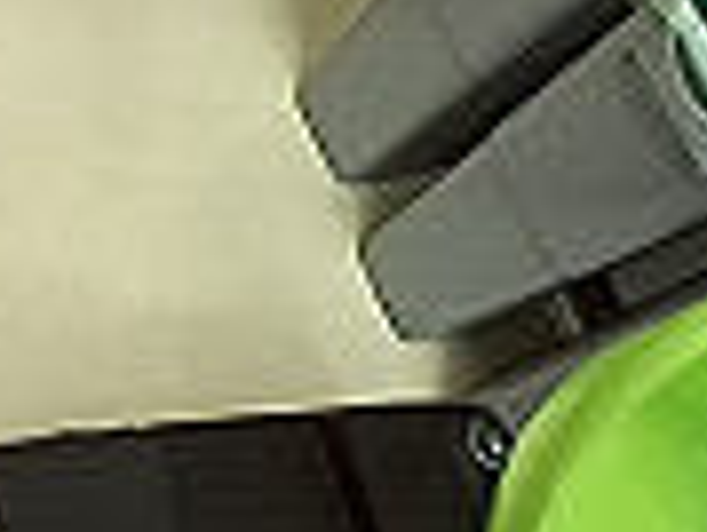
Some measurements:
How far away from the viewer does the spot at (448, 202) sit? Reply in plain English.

The depth is 106.9 cm.

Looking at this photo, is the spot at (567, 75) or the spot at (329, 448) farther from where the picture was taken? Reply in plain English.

The spot at (567, 75), it's more distant.

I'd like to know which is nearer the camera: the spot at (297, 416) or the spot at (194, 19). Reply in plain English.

Going with the spot at (297, 416).

